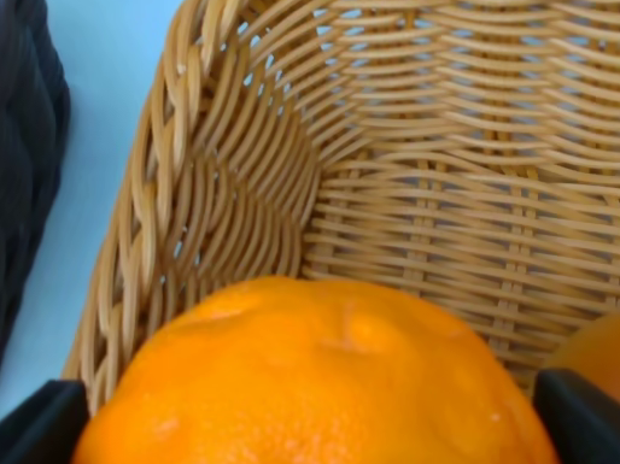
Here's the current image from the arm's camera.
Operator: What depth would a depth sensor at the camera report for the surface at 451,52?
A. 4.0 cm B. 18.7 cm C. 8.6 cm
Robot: B.
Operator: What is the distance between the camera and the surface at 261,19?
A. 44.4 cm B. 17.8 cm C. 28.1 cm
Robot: B.
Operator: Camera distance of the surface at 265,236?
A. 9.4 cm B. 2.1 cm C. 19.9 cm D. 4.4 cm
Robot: C.
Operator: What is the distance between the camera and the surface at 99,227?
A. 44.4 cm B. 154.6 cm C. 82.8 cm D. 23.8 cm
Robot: D.
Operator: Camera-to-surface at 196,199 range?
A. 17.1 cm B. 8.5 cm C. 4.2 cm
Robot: A.
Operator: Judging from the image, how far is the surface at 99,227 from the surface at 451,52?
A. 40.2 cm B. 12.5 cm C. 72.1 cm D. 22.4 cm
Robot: B.
